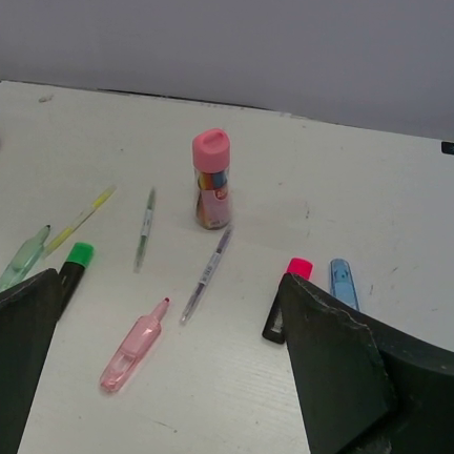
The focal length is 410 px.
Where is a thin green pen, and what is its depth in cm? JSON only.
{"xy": [140, 253], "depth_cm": 51.3}
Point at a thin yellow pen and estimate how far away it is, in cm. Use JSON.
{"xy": [61, 238], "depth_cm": 54.0}
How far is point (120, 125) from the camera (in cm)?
73.1
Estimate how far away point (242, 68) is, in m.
0.73
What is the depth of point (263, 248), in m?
0.51
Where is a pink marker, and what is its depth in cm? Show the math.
Position in the image: (145, 332)
Endpoints: (105, 389), (168, 298)
Apparent size = √((168 − 105)² + (389 − 298)²) = 111 px
Real size ≈ 11.5 cm
Depth = focal length × real size / apparent size = 410 × 11.5 / 111 = 42.5 cm
